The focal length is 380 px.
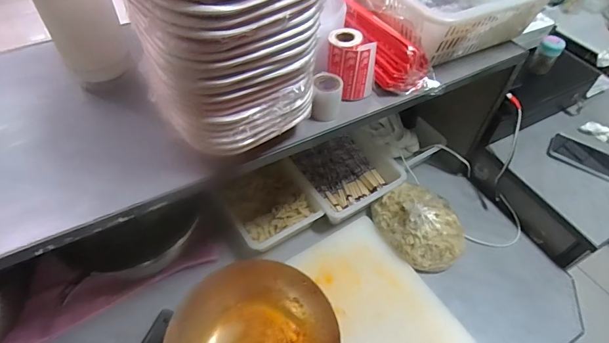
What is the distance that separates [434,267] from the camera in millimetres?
746

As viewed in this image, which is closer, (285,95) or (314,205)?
(285,95)

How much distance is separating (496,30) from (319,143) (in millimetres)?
416

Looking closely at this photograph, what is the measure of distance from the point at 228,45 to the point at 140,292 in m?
0.58

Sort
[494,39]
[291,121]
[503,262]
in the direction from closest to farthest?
[291,121], [494,39], [503,262]

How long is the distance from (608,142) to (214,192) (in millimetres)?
875

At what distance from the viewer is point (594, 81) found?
91.5cm

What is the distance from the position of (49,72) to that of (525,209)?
0.93m

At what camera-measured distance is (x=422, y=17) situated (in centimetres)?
54.6

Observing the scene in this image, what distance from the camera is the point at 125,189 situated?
52.6 cm

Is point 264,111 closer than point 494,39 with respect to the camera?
Yes

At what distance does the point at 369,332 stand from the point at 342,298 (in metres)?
0.07

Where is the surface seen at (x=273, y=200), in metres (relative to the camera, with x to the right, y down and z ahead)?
(-0.066, 0.060, 0.803)

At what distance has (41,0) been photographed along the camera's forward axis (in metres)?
0.44

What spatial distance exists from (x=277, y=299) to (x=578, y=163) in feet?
2.34

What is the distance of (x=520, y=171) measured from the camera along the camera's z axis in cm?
80.2

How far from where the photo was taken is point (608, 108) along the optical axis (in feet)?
3.00

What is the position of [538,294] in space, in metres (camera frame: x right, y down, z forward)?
(0.454, 0.239, 0.738)

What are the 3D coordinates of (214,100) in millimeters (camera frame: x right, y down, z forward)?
(-92, -72, 387)

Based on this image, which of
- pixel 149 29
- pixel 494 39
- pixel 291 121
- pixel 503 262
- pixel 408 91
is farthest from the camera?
pixel 503 262

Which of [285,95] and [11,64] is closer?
[285,95]

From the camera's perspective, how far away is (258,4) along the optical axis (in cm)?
32.3

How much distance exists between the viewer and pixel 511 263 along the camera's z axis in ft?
2.54
